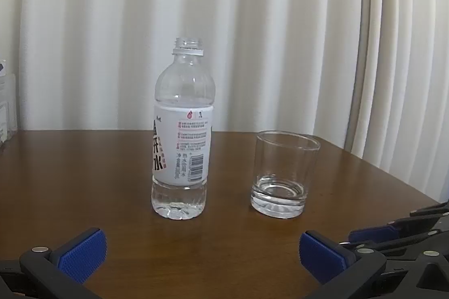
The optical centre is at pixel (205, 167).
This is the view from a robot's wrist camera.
**position of the bottle wrt camera, x right, y up, z backward, units mm?**
(-16, 70, -272)

**Give three numbers, x, y, z, in mm: the position of the white printed label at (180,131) relative to the camera, with axes x right, y up, z backward.**
(-20, 31, -276)

